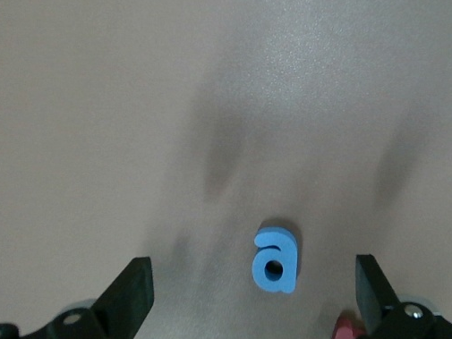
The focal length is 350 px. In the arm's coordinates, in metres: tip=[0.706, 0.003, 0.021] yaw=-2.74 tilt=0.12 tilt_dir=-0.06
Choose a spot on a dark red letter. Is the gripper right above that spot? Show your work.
Dark red letter: at (345, 333)
Going straight down, the gripper lands at: (260, 246)
Offset right in the picture: about 0.045 m
Offset up in the picture: about -0.046 m
Picture right, in the arm's axes = (cos(yaw), sin(yaw)) = (cos(-2.74), sin(-2.74)) = (-0.920, -0.391)
Picture up, in the arm's axes = (-sin(yaw), cos(yaw)) = (0.391, -0.920)
Move = offset right * picture right + offset up * picture up = 0.045 * (-0.920, -0.391) + (-0.046) * (0.391, -0.920) = (-0.059, 0.025) m
Target = tip + move = (0.706, 0.003) + (-0.059, 0.025) = (0.647, 0.028) m
Length of the move = sqrt((-0.059)^2 + 0.025^2) = 0.064 m
Lined up (within 0.02 m)? 0.064 >= 0.02, so no
